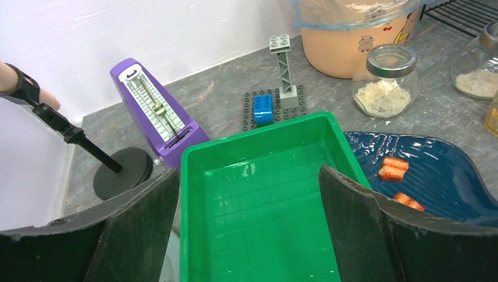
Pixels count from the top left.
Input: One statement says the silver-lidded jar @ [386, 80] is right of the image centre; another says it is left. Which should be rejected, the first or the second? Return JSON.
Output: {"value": "the second"}
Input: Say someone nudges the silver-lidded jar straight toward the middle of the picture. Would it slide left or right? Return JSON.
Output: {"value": "left"}
